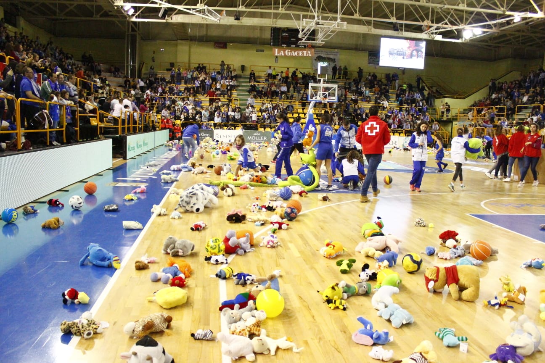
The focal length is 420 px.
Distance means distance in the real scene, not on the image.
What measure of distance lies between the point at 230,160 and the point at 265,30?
24.6 metres

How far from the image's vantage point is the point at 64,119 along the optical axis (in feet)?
32.8

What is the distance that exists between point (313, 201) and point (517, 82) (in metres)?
33.0

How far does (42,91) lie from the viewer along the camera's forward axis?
9305mm

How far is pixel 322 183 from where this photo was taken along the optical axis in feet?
37.3

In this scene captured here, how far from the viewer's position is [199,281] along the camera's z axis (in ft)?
14.4

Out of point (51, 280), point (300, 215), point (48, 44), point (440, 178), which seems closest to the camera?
point (51, 280)

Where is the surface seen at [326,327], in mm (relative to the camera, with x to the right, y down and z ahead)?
(445, 1217, 3492)

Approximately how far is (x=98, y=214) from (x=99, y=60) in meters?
32.1

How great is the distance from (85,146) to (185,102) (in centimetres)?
2089

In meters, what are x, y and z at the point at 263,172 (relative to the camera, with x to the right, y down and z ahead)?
(-0.27, -0.27, 12.96)

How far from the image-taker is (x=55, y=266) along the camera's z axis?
4625mm

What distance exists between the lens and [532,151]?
1216 centimetres

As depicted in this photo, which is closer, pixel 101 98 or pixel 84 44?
pixel 101 98

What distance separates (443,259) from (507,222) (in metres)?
2.92

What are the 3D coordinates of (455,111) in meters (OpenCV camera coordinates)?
(16.51, -6.37, 38.00)

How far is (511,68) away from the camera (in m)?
39.0

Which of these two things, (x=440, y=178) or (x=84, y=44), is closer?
(x=440, y=178)

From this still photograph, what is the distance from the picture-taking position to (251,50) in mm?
37938

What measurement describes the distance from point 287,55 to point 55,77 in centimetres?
2517

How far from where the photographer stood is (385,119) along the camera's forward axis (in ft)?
107

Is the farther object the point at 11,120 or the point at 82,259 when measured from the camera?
the point at 11,120

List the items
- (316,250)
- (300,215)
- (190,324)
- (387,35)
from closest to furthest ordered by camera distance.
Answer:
1. (190,324)
2. (316,250)
3. (300,215)
4. (387,35)
